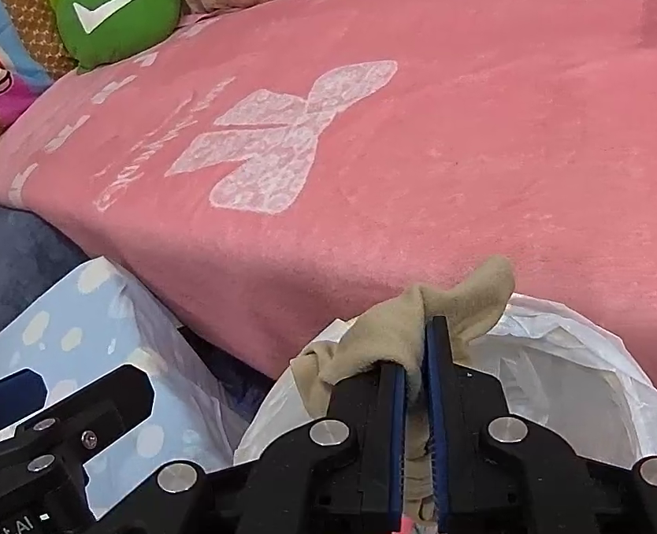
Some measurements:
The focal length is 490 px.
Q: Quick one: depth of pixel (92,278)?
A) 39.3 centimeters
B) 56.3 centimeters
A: B) 56.3 centimeters
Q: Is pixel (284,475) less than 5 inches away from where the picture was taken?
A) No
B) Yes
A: B) Yes
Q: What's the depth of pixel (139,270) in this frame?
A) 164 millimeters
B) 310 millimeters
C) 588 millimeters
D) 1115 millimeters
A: C) 588 millimeters
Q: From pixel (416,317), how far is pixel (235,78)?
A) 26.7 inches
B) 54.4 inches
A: A) 26.7 inches
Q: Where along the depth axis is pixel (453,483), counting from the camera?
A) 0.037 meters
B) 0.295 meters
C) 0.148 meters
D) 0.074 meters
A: D) 0.074 meters
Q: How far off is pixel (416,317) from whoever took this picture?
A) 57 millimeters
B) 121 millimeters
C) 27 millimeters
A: B) 121 millimeters
